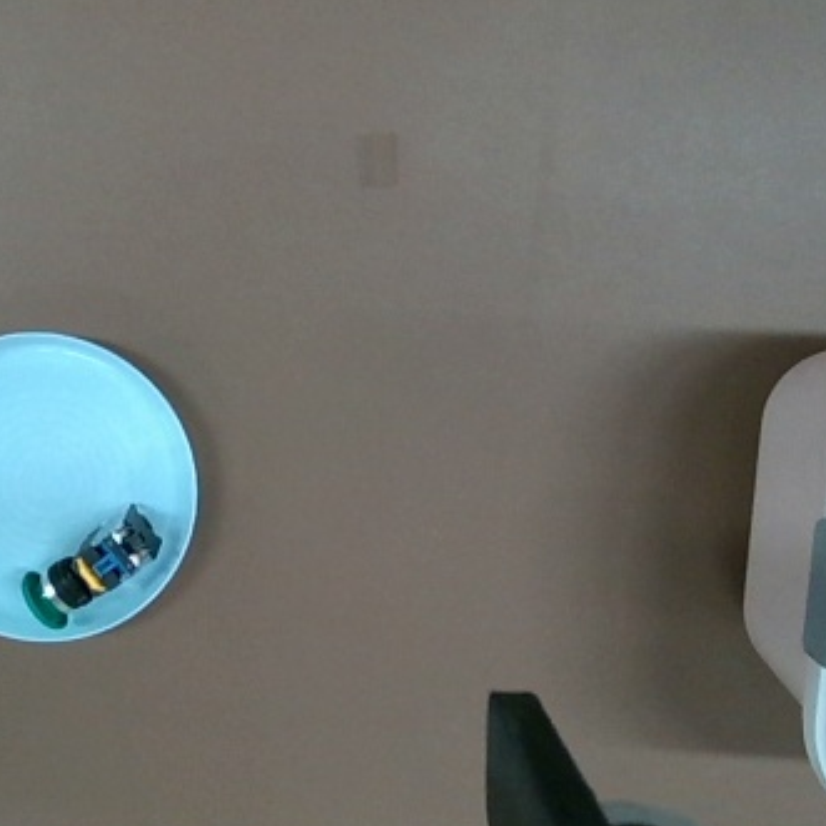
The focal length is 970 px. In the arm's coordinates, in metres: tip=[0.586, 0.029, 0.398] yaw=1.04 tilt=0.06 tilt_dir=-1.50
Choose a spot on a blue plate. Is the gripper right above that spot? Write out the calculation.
Blue plate: at (26, 445)
Spot straight below the gripper: (285, 372)
Offset right in the image ~ -0.154 m
Offset up in the image ~ -0.040 m
Image right, in the arm's axes = (cos(yaw), sin(yaw)) = (cos(1.04), sin(1.04)) = (0.506, 0.862)
Image up, in the arm's axes = (-sin(yaw), cos(yaw)) = (-0.862, 0.506)
Move = offset right * image right + offset up * image up = -0.154 * (0.506, 0.862) + (-0.040) * (-0.862, 0.506) = (-0.043, -0.153) m
Target = tip + move = (0.586, 0.029) + (-0.043, -0.153) = (0.543, -0.124) m
Length of the move = sqrt((-0.043)**2 + (-0.153)**2) = 0.159 m
Lined up (within 0.02 m)? 0.159 >= 0.02, so no
